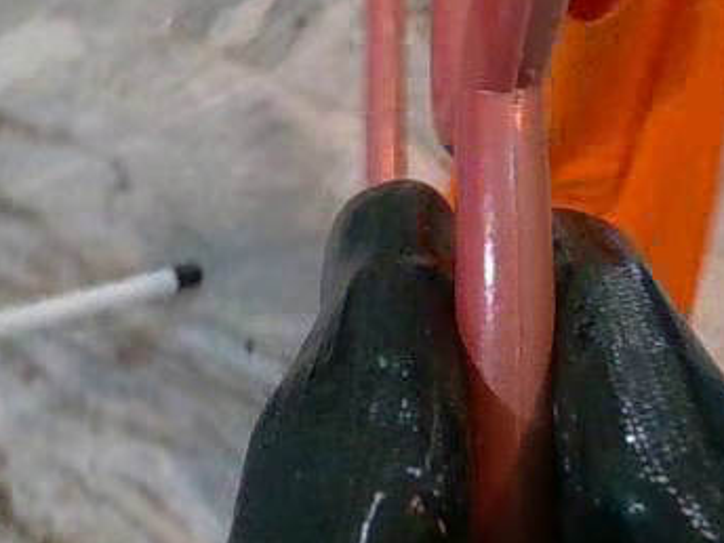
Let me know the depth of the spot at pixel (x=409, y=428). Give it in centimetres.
about 5.9 cm
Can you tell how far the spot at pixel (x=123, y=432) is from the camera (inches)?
about 33.5 in
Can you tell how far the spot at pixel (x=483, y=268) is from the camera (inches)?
about 2.7 in
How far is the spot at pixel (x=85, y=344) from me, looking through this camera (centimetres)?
about 90.8 cm
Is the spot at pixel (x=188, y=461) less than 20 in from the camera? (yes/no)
no
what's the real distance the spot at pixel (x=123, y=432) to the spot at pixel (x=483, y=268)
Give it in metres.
about 0.831 m
